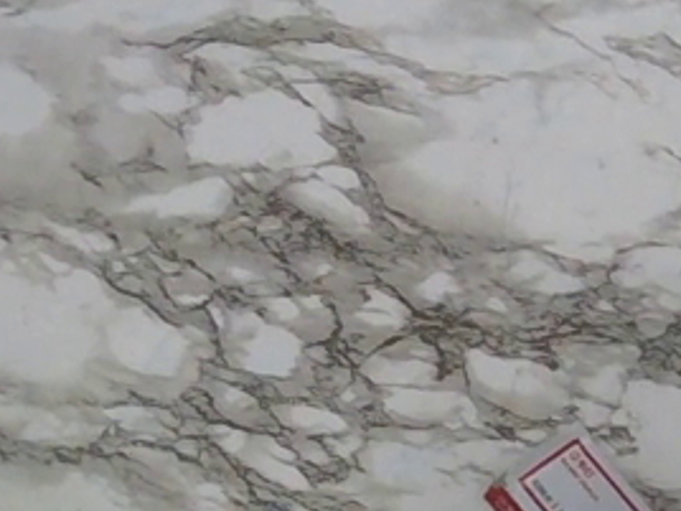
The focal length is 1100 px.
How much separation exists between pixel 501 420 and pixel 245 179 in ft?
0.46

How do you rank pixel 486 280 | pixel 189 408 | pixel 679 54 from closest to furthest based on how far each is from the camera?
1. pixel 189 408
2. pixel 486 280
3. pixel 679 54

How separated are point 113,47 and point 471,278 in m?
0.18

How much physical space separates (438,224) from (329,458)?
0.11 metres

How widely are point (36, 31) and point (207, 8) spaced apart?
71 mm

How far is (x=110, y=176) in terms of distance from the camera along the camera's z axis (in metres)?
0.44

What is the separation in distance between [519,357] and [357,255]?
73 mm

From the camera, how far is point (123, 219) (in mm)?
428

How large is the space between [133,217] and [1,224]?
0.163 feet

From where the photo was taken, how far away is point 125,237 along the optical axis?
424 mm

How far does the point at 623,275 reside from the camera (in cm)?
42.6

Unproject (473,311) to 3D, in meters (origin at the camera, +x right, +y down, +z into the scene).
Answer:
(0.050, 0.022, 0.414)

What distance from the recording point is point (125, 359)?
39.7cm

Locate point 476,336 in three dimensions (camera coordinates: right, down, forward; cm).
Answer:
(5.0, 3.1, 40.8)

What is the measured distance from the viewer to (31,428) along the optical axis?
0.38 meters

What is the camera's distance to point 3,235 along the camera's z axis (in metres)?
0.42

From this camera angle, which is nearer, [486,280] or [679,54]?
[486,280]

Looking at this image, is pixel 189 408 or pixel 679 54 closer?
pixel 189 408

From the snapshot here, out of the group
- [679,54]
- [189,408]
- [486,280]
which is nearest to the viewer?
[189,408]

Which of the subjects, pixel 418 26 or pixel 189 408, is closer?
pixel 189 408

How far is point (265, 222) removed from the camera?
43.0 cm

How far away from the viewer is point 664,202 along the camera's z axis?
1.458 ft

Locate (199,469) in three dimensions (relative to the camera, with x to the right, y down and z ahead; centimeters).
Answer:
(-4.9, 7.4, 37.6)
